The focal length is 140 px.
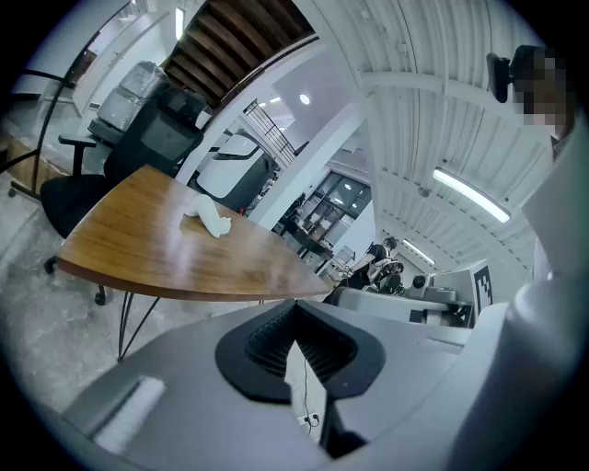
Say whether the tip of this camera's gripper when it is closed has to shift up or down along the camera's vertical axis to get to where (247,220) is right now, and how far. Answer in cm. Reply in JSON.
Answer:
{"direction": "up", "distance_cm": 13.5}

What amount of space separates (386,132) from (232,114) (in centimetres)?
220.2

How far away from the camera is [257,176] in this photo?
160.4 cm

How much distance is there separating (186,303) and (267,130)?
23.807ft

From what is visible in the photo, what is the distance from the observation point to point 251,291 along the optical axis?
339 mm

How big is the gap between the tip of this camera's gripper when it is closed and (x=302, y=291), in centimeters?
46.9

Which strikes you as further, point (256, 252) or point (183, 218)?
point (256, 252)

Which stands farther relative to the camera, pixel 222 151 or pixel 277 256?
pixel 222 151

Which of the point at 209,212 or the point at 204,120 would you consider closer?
the point at 209,212

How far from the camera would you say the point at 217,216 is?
442 millimetres

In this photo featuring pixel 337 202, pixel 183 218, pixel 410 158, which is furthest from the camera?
pixel 337 202

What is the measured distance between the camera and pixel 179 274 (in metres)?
0.217

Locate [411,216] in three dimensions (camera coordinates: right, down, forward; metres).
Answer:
(3.131, -0.446, 3.052)

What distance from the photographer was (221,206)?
2.307 ft

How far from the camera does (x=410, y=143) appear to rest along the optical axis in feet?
4.885

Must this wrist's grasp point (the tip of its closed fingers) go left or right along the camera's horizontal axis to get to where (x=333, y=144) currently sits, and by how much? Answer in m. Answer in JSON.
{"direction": "right", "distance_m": 0.448}

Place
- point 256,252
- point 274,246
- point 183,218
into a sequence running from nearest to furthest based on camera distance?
point 183,218
point 256,252
point 274,246

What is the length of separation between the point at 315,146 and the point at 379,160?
169.4cm

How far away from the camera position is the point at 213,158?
1365 mm

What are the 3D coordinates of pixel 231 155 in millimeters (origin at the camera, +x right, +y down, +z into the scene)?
(-705, -868, 1360)

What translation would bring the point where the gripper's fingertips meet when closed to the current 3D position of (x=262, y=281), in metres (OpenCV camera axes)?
(-0.107, 0.096, 0.304)

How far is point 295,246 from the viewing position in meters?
2.010

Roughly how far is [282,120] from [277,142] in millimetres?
1252

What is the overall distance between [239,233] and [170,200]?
0.988 ft

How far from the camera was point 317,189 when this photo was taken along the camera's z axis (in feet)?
21.601

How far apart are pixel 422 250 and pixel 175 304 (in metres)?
5.967

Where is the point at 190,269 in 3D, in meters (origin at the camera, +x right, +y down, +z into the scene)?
(-0.219, 0.075, 0.246)
